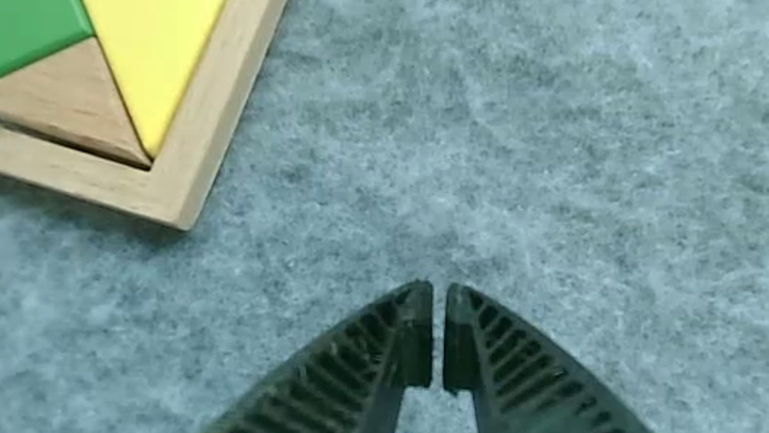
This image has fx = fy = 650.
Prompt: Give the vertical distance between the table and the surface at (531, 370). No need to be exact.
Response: 4 centimeters

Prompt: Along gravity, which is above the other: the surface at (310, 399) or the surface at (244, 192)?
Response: the surface at (310, 399)

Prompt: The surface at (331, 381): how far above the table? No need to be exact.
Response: 5 centimeters

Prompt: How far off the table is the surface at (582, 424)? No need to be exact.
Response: 5 centimeters

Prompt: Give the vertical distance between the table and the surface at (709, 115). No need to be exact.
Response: 0 centimeters

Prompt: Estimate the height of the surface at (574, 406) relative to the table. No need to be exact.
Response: 5 centimeters

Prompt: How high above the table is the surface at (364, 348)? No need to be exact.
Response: 4 centimeters

